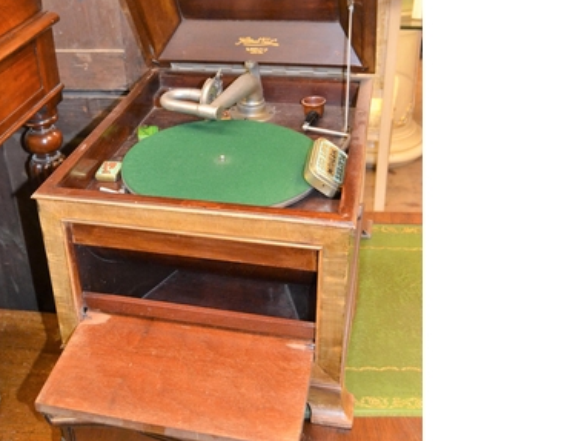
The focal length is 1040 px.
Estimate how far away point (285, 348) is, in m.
1.232
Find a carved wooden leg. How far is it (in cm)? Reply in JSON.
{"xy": [43, 143], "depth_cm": 160.2}
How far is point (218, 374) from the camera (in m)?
1.200
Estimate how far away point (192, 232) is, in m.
1.208
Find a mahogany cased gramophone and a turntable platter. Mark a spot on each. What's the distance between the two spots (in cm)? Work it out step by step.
Mahogany cased gramophone: at (223, 126), depth ≈ 143.4 cm
Turntable platter: at (222, 163), depth ≈ 133.2 cm
Gap across the image ≈ 5.2 cm
Depth gap = 143.4 - 133.2 = 10.2 cm
Distance = sqrt(gap across the image^2 + depth gap^2) = sqrt(5.2^2 + 10.2^2) = 11.4 cm
